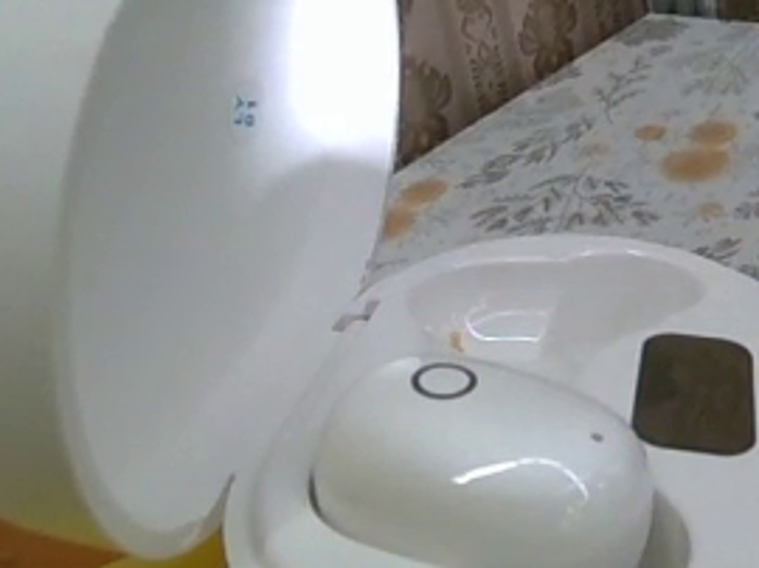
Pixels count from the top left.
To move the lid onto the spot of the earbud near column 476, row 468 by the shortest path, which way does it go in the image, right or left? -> Right
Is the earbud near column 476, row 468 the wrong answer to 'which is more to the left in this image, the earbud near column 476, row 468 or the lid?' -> Yes
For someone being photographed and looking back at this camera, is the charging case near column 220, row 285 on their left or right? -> Right
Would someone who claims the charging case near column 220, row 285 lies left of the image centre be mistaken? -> No
